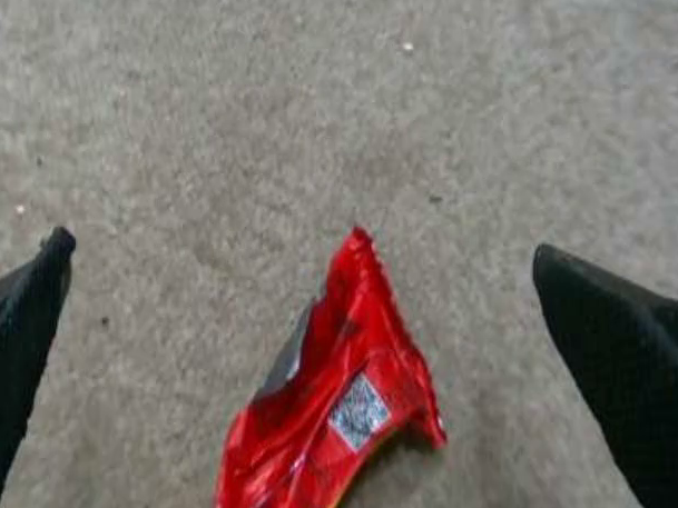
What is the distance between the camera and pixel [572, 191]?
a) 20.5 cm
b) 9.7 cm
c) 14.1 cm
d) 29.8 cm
a

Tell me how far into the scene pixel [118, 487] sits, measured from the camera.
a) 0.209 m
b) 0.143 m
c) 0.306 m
b

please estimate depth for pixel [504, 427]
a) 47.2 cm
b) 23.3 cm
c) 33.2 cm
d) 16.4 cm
d

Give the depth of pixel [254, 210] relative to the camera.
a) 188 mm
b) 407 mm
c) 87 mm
a

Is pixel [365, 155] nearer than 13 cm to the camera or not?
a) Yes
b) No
b

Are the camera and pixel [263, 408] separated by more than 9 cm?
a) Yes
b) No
a

